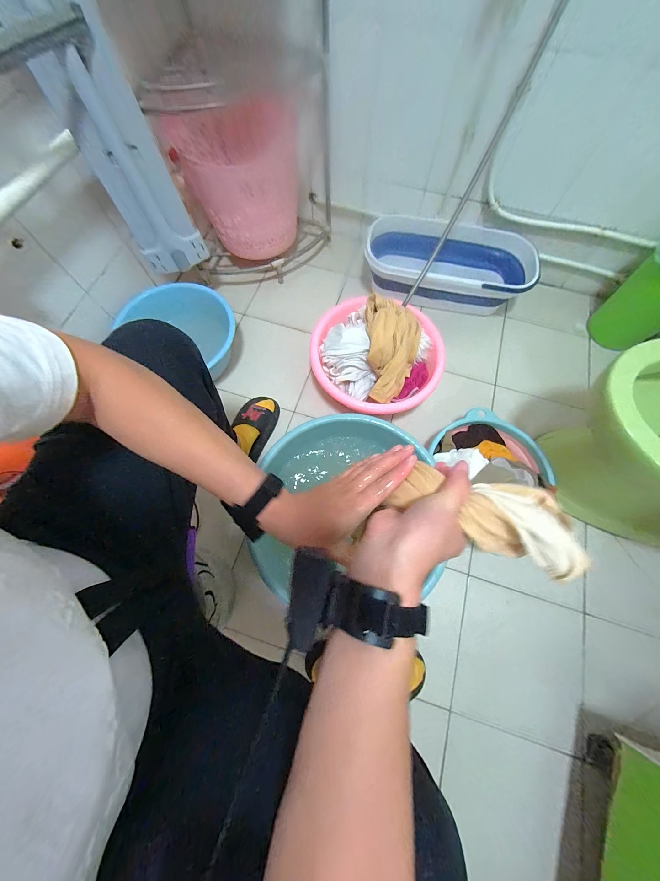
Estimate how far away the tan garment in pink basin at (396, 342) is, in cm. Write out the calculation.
Edges: (383, 297), (388, 403)
True size ≈ 28.4 cm
Size in pixels = sqrt((388 - 383)^2 + (403 - 297)^2) = 106 px
Focal length ≈ 280 px
Depth = focal length * true size / size in pixels = 280 * 28.4 / 106 = 75.0 cm
